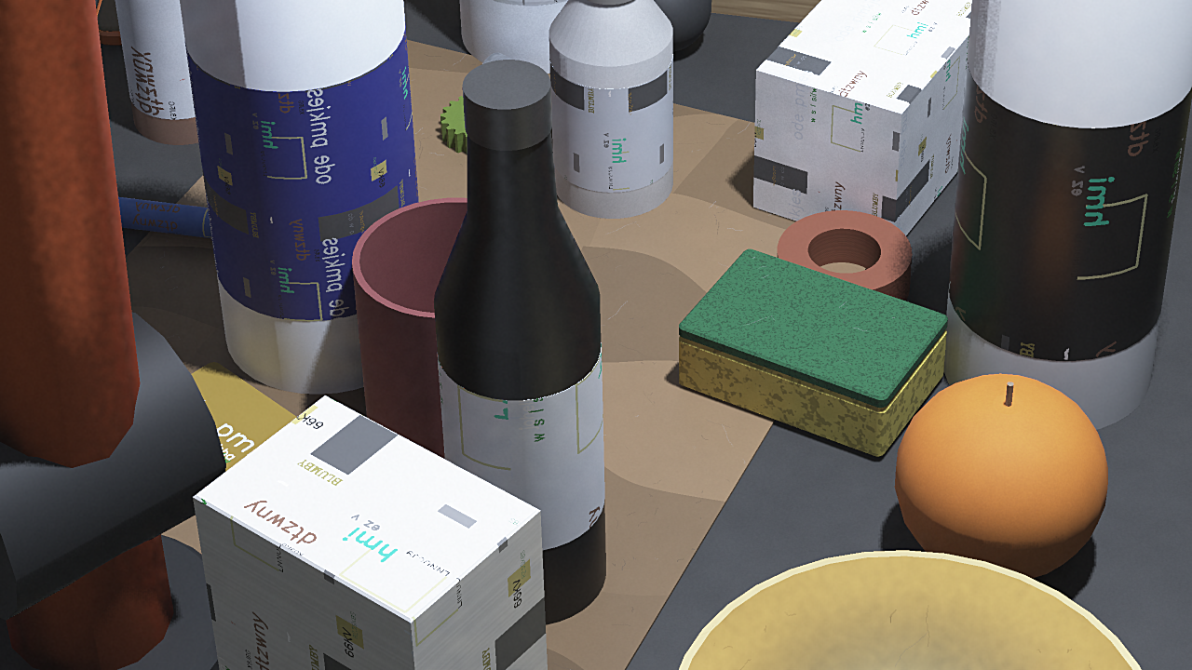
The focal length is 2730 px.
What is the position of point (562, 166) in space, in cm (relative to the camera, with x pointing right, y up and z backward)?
(-1.5, 7.7, -124.6)

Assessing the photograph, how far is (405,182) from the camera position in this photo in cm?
112.2

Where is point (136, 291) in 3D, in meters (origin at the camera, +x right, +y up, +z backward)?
(-0.204, 0.019, -1.215)

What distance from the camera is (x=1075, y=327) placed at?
1095 mm

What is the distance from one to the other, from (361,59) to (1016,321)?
0.282 m

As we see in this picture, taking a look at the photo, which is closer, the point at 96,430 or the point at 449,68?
the point at 96,430

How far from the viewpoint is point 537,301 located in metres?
0.958

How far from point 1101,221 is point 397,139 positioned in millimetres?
282

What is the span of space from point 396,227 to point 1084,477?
0.297m

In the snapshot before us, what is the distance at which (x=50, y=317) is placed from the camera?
2.877 feet

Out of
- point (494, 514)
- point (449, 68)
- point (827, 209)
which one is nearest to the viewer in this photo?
point (494, 514)

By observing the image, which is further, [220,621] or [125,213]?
[125,213]

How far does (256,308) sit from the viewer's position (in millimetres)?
1137

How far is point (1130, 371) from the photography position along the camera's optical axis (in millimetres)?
1123

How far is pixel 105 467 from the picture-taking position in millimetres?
929

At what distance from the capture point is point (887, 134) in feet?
3.897

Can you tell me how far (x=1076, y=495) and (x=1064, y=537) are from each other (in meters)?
0.017

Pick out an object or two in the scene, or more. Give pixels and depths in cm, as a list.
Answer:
- sponge (812, 351): 112.2 cm
